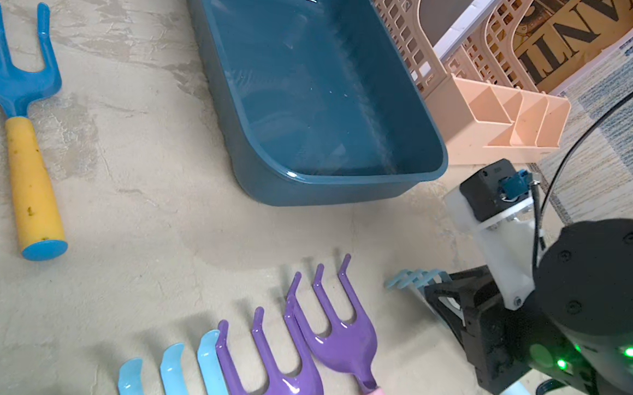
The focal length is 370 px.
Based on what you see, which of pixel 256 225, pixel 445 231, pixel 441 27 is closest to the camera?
pixel 256 225

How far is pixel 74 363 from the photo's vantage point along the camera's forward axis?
220mm

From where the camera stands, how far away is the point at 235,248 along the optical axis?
31.4 centimetres

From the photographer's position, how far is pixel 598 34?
56.0 cm

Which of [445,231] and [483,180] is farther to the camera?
[445,231]

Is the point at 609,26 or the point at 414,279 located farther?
the point at 609,26

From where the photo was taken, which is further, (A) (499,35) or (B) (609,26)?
(A) (499,35)

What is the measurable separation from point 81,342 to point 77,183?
0.379 feet

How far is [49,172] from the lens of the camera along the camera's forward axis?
274mm

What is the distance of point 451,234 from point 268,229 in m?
0.249

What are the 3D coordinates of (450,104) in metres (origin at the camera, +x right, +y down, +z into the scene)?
(0.169, -0.109, 0.475)

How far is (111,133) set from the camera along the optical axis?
12.34 inches

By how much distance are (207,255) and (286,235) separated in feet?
0.253

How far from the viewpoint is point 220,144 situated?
0.363 metres

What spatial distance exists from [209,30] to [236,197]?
0.456 feet

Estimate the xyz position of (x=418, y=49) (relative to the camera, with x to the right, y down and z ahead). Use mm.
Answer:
(139, -188, 516)

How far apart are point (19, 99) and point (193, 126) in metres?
0.133

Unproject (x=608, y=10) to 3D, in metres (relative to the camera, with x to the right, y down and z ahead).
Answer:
(0.416, -0.248, 0.545)

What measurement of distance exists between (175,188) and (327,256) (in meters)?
0.151

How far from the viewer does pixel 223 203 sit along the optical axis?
0.331m

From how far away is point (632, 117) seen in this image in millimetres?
610

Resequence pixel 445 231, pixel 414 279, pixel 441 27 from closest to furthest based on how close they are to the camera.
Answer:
pixel 414 279, pixel 445 231, pixel 441 27

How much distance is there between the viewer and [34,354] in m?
0.213
